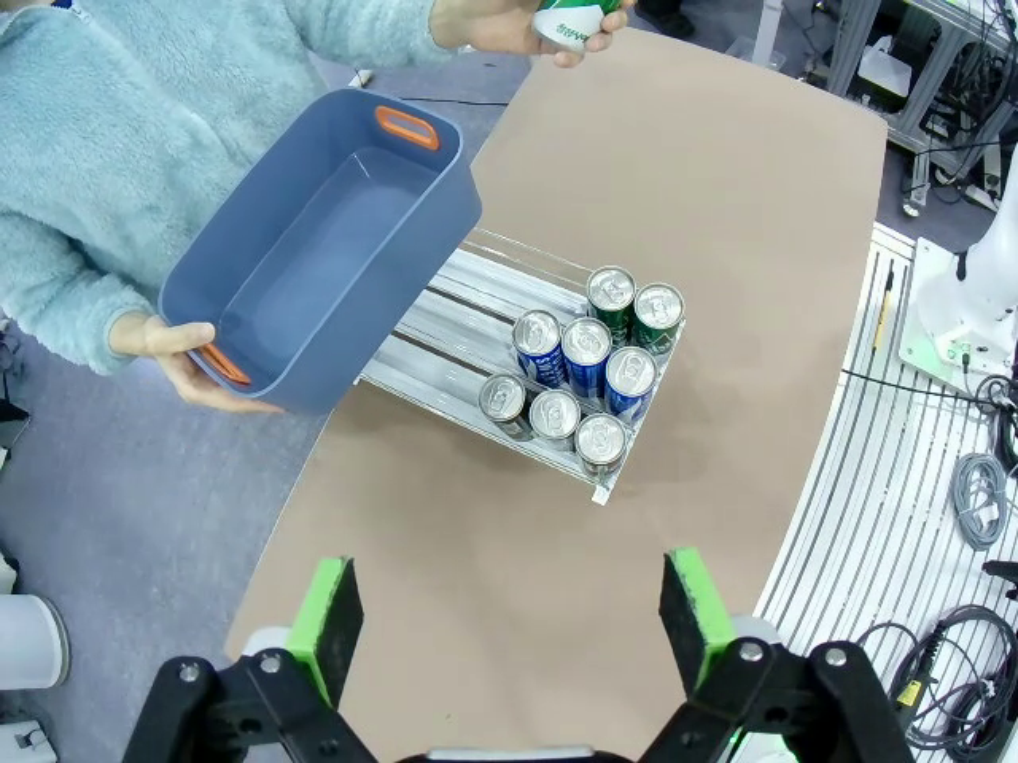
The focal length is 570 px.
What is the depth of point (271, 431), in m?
1.725
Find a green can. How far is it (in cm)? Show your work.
Pixel: (610, 285)
Endpoints: (589, 306), (632, 306)
Size in pixels = 632 - 589 = 43 px
Actual size: about 4.4 cm
Depth = focal length * actual size / size in pixels = 570 * 4.4 / 43 = 58.3 cm
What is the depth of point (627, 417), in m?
0.639
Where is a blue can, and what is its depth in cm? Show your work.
Pixel: (535, 333)
Endpoints: (517, 352), (560, 347)
Size in pixels = sqrt((560 - 517)^2 + (352 - 347)^2) = 43 px
Actual size: about 4.4 cm
Depth = focal length * actual size / size in pixels = 570 * 4.4 / 43 = 58.3 cm
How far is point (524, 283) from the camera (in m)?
0.749
